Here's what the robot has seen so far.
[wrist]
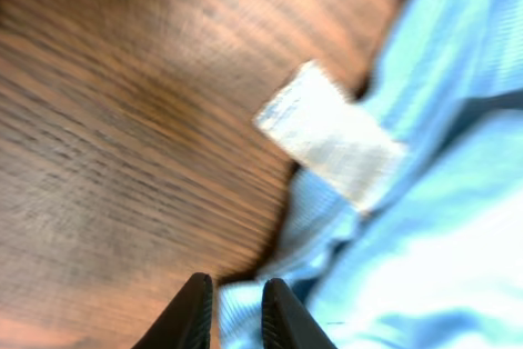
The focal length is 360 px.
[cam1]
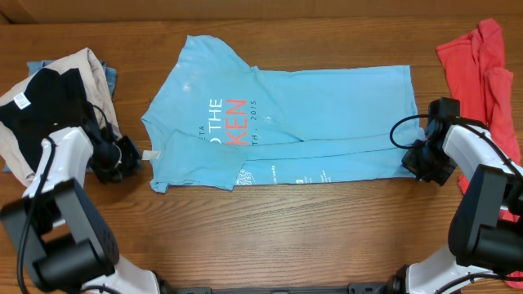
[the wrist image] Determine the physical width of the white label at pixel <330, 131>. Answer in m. 0.028 meters
